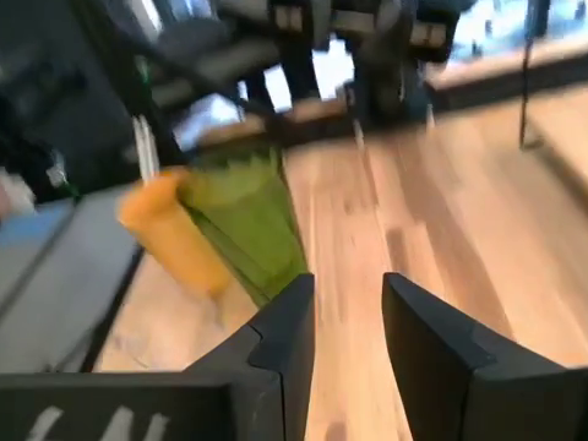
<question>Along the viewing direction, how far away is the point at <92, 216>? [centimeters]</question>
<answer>That's 67.3cm.</answer>
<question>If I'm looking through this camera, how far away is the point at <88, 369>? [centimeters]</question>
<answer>It's about 41.8cm away.</answer>
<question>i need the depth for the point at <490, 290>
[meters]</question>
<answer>The camera is 0.353m from the point at <490, 290>.</answer>
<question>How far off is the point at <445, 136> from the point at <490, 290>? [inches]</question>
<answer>Estimated: 11.0in.</answer>
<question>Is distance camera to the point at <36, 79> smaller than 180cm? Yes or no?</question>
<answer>yes</answer>
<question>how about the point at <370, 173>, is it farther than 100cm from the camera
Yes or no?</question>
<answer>no</answer>
